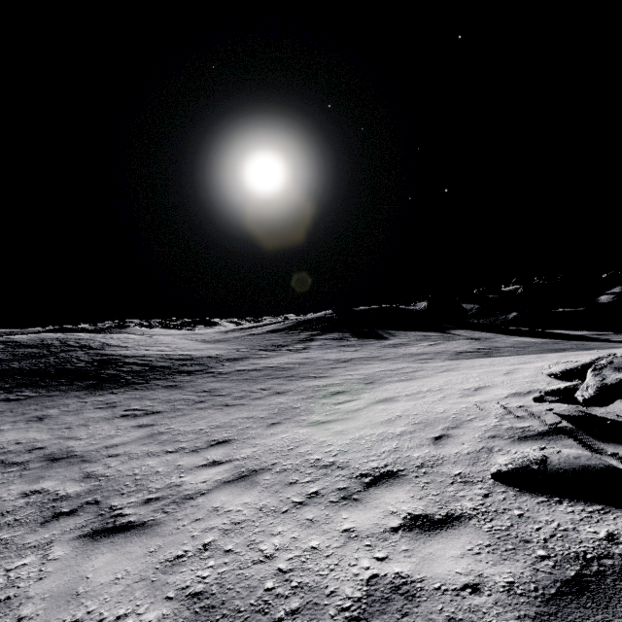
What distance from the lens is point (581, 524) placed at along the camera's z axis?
99.7 inches

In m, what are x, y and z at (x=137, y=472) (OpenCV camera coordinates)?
(-3.25, 3.03, 5.83)

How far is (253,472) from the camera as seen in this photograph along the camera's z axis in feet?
16.4

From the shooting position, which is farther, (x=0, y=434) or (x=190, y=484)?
(x=0, y=434)

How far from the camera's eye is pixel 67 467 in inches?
252

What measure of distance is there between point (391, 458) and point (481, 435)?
1360mm

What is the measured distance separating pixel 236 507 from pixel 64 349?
23228 millimetres

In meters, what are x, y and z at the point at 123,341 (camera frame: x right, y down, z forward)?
(-15.59, 2.55, 25.92)

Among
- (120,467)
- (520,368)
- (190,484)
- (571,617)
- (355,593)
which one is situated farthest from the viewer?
(520,368)

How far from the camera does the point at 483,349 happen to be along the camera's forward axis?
15.1 meters

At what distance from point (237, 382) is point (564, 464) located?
1143 cm

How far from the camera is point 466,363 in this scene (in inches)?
454

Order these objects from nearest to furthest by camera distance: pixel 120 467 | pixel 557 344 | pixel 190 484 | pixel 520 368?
pixel 190 484 → pixel 120 467 → pixel 520 368 → pixel 557 344

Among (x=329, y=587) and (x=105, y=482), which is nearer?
(x=329, y=587)

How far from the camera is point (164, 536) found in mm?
3635

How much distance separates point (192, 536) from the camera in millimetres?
3512

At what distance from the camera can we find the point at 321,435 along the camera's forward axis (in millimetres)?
6074

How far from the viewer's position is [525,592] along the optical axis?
2.07 meters

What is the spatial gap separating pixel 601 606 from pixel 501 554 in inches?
23.2

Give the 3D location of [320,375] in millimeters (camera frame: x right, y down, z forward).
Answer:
(390, 2729, 13133)

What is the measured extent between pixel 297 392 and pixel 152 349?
16.6 metres

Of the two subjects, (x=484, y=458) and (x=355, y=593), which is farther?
(x=484, y=458)

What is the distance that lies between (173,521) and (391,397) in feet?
18.4
